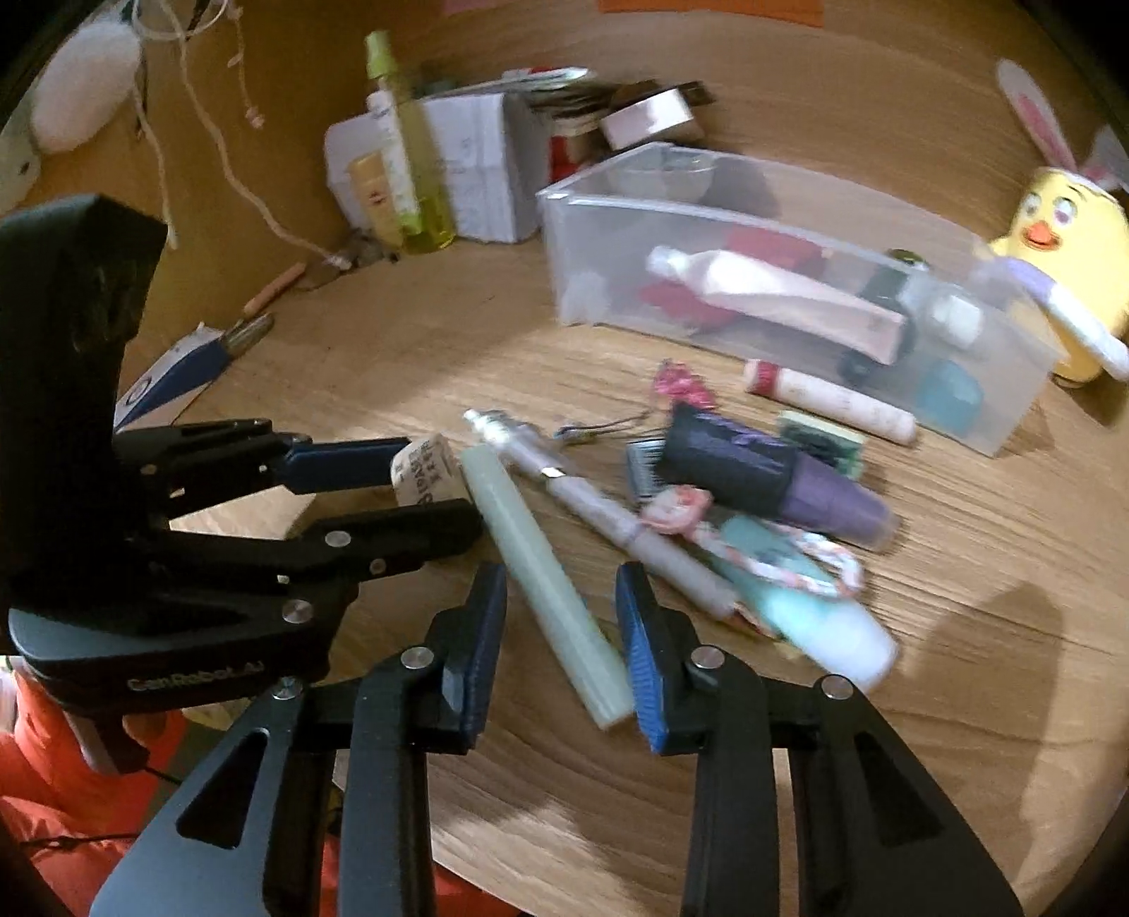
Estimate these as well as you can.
For this image, determine the depth of the pale green MINISO roll-on tube seen at x=593, y=666.
[A] 22.1 centimeters
[B] 10.5 centimeters
B
will need to grip the pale green MINISO roll-on tube seen at x=593, y=666, how wide is it
I need it in centimetres.
1.3 centimeters.
